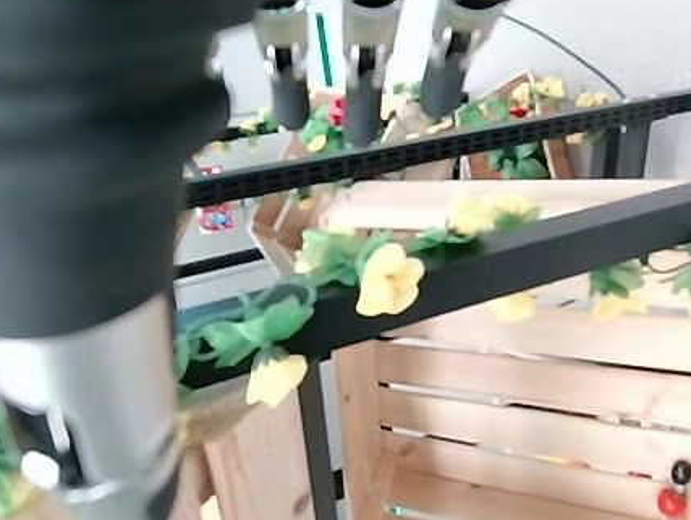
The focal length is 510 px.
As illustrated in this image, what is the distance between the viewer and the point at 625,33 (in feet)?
3.352

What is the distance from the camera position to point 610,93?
1081 mm

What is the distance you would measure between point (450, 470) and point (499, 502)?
76 millimetres

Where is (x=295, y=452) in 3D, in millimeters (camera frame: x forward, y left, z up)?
(275, 28, -103)

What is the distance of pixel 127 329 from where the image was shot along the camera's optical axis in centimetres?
6.8

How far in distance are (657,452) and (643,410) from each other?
61 millimetres

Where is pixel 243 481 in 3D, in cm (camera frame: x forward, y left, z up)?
(24.0, 4.9, -10.5)

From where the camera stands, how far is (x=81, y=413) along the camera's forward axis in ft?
0.233

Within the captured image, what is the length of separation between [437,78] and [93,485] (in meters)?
0.148

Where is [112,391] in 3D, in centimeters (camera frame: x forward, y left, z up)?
(7.1, 3.4, -1.9)

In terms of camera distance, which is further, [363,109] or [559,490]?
[559,490]

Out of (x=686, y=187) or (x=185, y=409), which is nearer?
(x=185, y=409)

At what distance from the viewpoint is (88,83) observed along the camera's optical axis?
50 millimetres

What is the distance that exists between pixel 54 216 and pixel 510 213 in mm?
343

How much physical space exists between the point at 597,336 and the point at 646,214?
1.119ft

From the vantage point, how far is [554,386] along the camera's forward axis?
69.7 cm

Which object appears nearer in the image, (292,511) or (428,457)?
(292,511)

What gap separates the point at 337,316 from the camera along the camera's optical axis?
10.31 inches

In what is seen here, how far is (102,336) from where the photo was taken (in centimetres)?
6.6

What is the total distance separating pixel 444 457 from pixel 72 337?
803 millimetres

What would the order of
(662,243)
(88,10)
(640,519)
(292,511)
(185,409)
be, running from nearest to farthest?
(88,10) → (185,409) → (292,511) → (662,243) → (640,519)

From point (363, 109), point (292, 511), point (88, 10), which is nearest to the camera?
point (88, 10)

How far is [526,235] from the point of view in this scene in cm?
32.6
